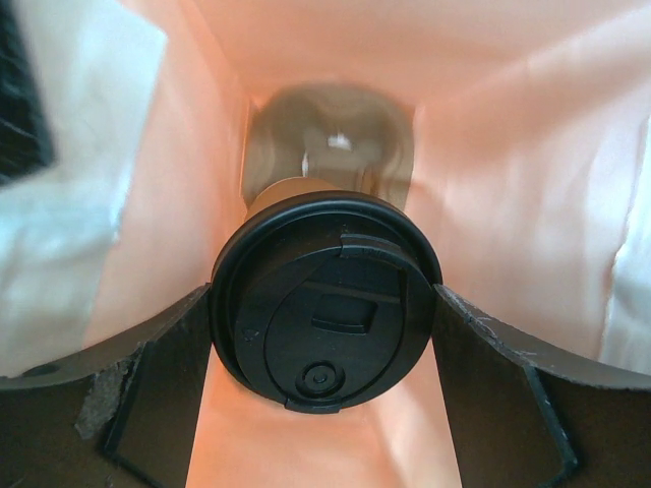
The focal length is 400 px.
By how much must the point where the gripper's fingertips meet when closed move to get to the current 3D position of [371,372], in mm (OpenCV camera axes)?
(18, 30, 2)

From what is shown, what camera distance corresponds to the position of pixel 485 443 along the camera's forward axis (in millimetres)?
96

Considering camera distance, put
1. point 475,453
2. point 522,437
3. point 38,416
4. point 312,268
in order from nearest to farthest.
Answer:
point 38,416, point 522,437, point 475,453, point 312,268

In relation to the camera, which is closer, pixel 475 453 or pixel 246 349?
pixel 475 453

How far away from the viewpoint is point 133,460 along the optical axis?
8.3cm

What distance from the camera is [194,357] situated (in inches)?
4.72

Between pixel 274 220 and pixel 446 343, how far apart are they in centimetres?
6.9

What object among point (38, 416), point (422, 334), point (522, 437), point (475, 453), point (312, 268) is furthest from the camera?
point (422, 334)

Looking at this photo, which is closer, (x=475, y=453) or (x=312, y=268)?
(x=475, y=453)

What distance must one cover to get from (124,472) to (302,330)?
67 mm

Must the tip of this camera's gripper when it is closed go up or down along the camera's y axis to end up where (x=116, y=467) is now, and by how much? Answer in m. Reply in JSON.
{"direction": "down", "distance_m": 0.025}

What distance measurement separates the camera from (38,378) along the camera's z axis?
66 mm

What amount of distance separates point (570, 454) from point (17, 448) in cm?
8.5

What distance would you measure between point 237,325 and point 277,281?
21 millimetres

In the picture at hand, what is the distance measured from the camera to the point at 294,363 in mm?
142

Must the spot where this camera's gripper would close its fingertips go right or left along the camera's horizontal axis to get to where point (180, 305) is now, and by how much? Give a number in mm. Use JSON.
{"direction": "left", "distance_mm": 43}

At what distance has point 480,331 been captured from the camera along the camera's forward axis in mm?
99

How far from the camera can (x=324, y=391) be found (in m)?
0.15

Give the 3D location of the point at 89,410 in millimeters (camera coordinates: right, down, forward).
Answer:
(-41, 28, 67)

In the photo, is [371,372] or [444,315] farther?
[371,372]

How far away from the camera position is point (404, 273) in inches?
5.24

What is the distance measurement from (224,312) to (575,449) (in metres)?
0.11

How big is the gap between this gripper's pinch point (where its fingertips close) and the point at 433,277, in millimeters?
42

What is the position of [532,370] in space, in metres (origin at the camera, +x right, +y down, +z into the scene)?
(0.038, 0.023, 0.074)

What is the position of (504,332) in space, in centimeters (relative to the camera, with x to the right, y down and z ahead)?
(4.3, 2.1, 9.7)

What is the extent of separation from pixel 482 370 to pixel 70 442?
0.284 feet

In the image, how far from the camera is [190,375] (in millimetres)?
116
